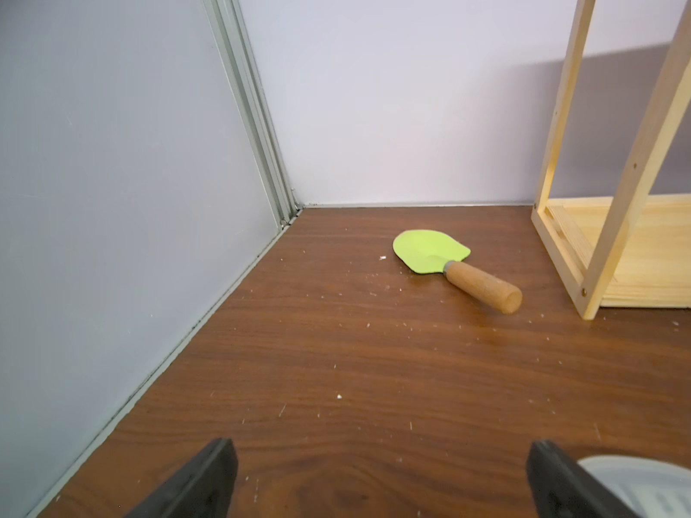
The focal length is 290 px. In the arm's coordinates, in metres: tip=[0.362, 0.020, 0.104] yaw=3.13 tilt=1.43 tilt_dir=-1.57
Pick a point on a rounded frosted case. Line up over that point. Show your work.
Rounded frosted case: pixel (667, 489)
Where the gripper would land: below the image
Gap right in the image ≈ 0.139 m
Gap up in the image ≈ 0.013 m
Image right, in the arm's axes = (cos(yaw), sin(yaw)) = (cos(3.13), sin(3.13)) = (-1.000, 0.012)
Image up, in the arm's axes = (-sin(yaw), cos(yaw)) = (-0.012, -1.000)
Move = gap right × image right + gap up × image up = 0.139 × (-1.000, 0.012) + 0.013 × (-0.012, -1.000) = (-0.139, -0.011) m
Goal = tip + move = (0.362, 0.020) + (-0.139, -0.011) = (0.223, 0.009) m
Distance to move = √((-0.139)² + (-0.011)²) = 0.139 m
Lined up before moving (within 0.02 m)? 0.139 ≥ 0.02, so no
